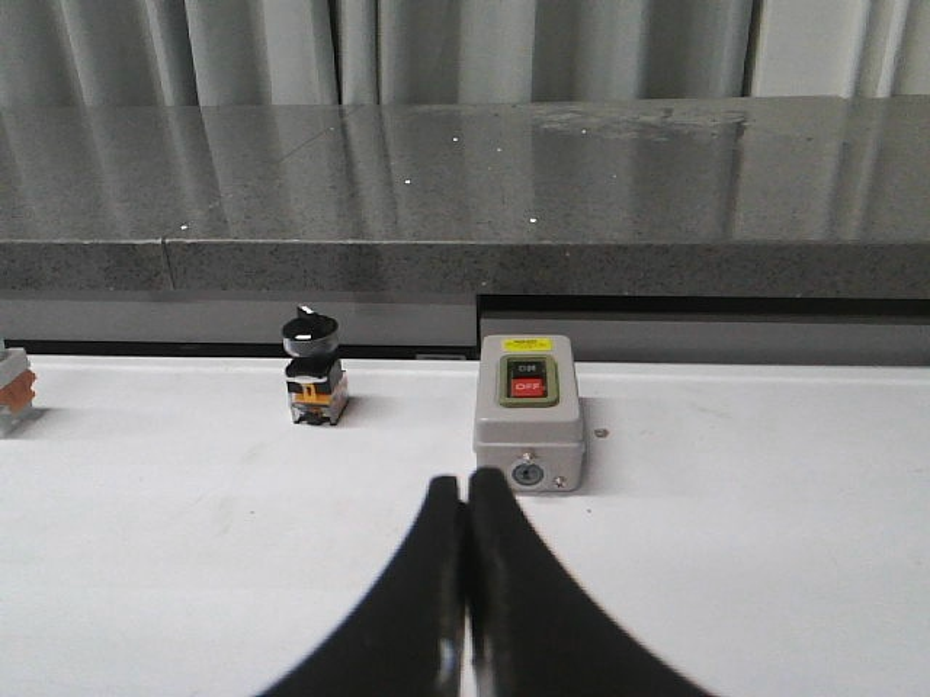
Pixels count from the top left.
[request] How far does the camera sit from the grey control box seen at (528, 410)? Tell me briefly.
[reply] The camera is separated from the grey control box seen at (528, 410) by 38.2 cm.
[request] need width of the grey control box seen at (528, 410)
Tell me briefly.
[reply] The grey control box seen at (528, 410) measures 5.5 cm across.
